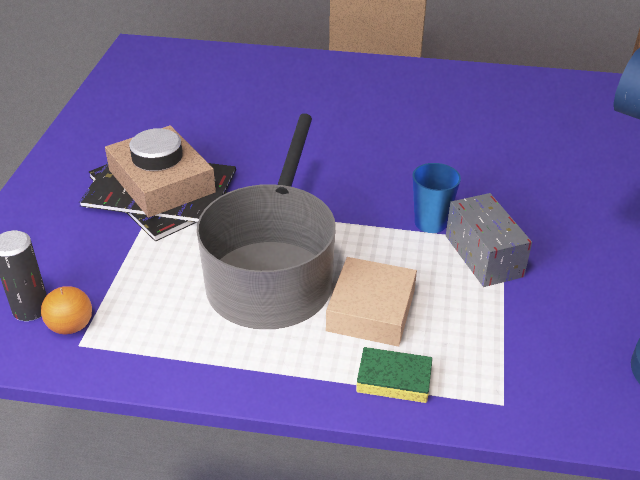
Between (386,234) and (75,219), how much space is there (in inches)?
20.51

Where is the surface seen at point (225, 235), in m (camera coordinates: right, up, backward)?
(-0.148, 0.007, -1.261)

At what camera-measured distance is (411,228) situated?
1.346 metres

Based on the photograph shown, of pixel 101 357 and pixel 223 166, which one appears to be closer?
pixel 101 357

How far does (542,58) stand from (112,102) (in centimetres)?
251.3

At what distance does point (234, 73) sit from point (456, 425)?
991 millimetres

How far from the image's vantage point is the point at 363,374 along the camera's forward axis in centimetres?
107.0

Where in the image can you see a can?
(21, 276)

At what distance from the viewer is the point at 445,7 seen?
404.9cm

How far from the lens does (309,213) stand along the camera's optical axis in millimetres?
1245

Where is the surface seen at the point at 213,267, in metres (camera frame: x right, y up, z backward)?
(-0.148, -0.038, -1.124)

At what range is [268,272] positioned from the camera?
1.090 m

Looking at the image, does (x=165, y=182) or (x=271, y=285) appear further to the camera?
(x=165, y=182)

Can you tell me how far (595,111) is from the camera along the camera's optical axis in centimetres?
163.7

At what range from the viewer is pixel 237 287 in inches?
44.00

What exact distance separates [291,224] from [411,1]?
5.592 feet

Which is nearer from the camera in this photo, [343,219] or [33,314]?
[33,314]

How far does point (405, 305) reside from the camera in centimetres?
114.3
